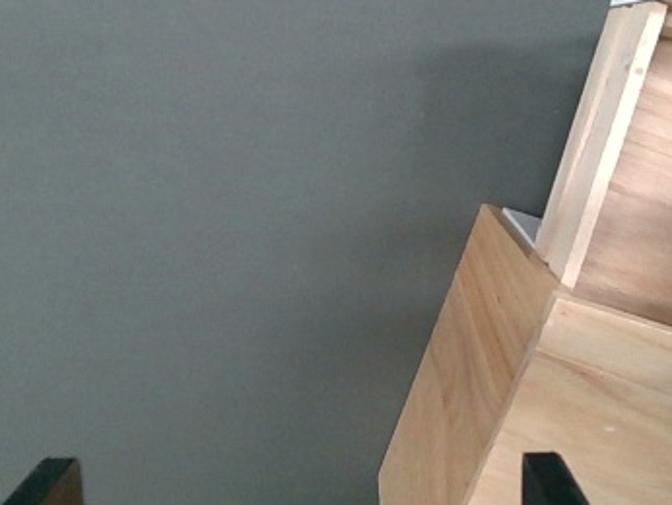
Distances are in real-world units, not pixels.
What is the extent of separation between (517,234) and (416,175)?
107 millimetres

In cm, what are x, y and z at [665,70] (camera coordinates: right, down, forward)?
(19.8, -11.0, 44.2)

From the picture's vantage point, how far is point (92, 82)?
0.561 meters

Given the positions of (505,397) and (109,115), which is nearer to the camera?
(505,397)

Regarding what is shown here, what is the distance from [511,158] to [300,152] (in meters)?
0.163

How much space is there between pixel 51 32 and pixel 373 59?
0.782 feet

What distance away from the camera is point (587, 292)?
47.4 centimetres

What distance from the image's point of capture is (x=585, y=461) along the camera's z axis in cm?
41.1

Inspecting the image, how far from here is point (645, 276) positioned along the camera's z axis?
475 millimetres

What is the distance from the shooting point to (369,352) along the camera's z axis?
0.626 meters

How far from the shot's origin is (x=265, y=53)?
55.4 cm

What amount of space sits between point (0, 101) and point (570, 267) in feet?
1.404

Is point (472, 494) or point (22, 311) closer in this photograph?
point (472, 494)

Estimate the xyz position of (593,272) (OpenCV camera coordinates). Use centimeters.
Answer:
(16.3, 1.2, 47.4)

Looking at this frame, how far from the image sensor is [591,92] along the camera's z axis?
1.446 feet

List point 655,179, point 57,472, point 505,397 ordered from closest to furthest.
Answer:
point 57,472, point 505,397, point 655,179

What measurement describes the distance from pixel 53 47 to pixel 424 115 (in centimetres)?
28.0

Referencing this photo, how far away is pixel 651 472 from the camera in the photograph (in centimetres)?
41.3

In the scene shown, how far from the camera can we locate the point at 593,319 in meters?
0.388

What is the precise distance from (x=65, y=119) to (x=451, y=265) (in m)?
0.319

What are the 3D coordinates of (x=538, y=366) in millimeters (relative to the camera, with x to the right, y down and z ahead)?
(107, 59, 395)

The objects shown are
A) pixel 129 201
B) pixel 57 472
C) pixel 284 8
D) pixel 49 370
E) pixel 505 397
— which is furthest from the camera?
pixel 49 370

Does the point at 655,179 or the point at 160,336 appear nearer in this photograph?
the point at 655,179
